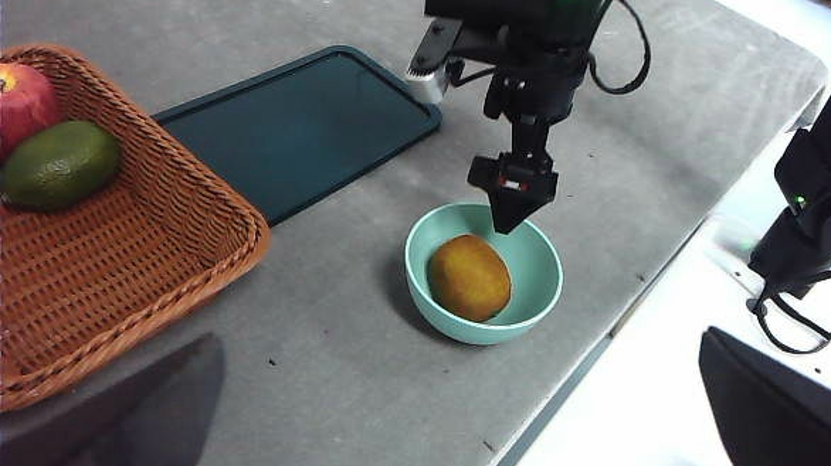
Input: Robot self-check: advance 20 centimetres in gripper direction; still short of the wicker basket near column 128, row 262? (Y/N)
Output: Y.
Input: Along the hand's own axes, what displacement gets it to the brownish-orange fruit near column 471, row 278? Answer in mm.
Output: Right by 4 millimetres, then down by 156 millimetres, then forward by 321 millimetres.
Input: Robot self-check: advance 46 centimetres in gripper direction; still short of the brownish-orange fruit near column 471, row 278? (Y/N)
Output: N.
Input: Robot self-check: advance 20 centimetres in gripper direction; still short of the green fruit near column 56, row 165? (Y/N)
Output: Y.
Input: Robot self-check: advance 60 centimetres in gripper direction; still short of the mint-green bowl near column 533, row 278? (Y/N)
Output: N.
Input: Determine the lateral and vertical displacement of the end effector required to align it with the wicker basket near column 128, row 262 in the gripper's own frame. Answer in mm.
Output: Left by 243 millimetres, then down by 138 millimetres.
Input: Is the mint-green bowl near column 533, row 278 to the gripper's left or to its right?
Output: Right.
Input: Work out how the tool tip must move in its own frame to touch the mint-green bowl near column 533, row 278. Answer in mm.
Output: Right by 53 millimetres, then down by 169 millimetres, then forward by 345 millimetres.
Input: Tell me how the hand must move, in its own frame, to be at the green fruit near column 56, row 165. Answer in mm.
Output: Left by 287 millimetres, then down by 69 millimetres, then forward by 327 millimetres.
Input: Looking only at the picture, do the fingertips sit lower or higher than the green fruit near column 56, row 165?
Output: Lower.
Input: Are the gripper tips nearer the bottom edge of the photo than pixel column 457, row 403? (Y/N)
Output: N.
